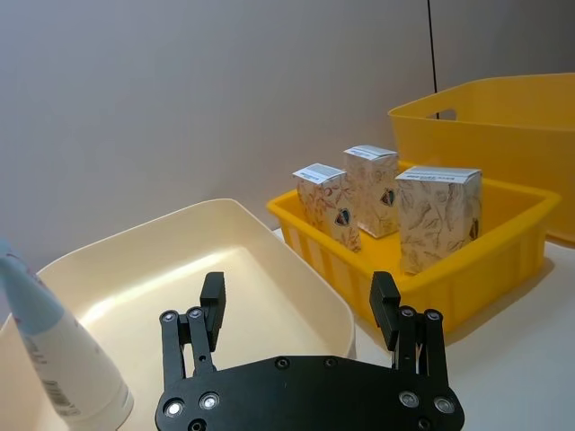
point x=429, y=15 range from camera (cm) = 53.1
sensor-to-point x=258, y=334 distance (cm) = 33.4
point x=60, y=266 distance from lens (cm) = 41.6
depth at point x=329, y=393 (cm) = 11.6
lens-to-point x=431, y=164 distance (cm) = 45.8
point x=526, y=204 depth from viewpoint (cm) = 30.8
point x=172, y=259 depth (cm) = 46.9
